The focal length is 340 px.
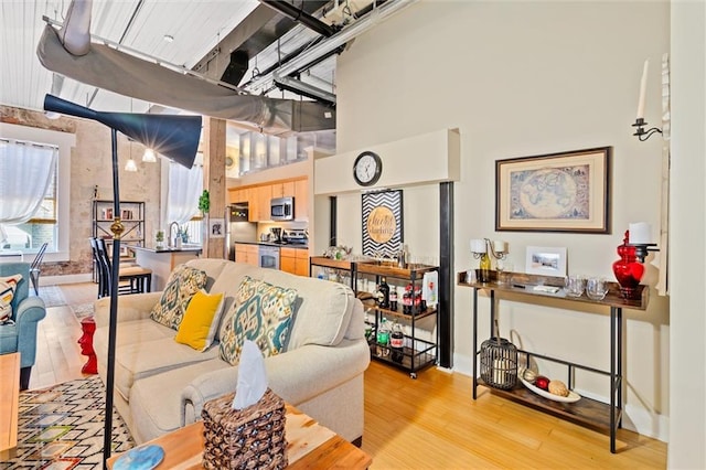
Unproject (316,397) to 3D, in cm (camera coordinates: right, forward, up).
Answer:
(-19, 176, -85)

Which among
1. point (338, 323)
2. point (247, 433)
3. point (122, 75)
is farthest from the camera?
point (122, 75)

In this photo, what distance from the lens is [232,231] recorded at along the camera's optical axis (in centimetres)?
681

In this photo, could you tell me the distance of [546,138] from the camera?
2605 millimetres

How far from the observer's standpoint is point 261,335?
1.93m

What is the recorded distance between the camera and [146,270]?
5297 millimetres

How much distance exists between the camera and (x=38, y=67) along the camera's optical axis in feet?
16.0

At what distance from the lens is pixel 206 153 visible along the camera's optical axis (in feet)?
16.6

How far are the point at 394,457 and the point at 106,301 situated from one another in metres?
2.59

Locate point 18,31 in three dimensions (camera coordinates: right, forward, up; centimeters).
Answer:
(-387, 389, 235)

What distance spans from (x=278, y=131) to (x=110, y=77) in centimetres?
209

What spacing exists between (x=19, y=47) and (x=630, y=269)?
683 centimetres

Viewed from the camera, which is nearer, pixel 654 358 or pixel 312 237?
pixel 654 358

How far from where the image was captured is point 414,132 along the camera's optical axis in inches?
136

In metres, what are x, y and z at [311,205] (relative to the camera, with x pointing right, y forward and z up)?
(-0.54, 4.39, 0.38)

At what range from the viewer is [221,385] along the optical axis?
142 cm

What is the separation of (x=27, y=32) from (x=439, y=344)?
580 centimetres

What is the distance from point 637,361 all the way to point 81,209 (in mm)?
9400

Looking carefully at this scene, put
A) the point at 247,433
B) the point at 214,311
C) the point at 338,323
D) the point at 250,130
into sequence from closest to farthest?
the point at 247,433, the point at 338,323, the point at 214,311, the point at 250,130

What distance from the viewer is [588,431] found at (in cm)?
221

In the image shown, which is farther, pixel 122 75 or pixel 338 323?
pixel 122 75

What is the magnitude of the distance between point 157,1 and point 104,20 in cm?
83
